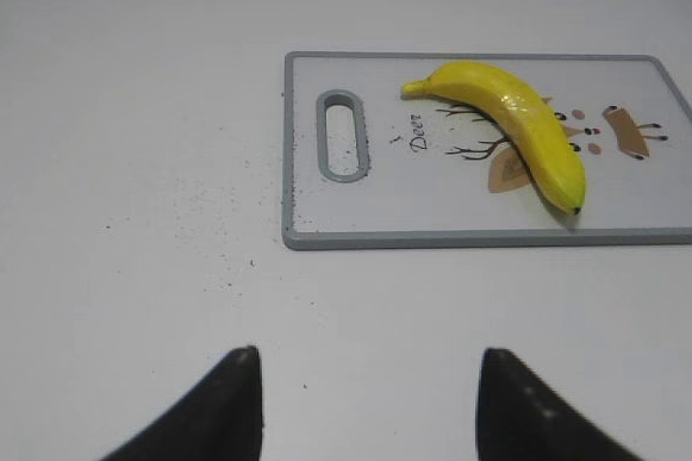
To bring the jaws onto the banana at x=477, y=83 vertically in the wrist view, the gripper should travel 0.8 inches up.
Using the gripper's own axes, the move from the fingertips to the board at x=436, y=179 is 2.2 inches to the right, 1.7 inches down and 13.4 inches forward.
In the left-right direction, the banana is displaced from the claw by 3.7 inches to the right.
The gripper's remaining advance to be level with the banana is 15.7 inches.
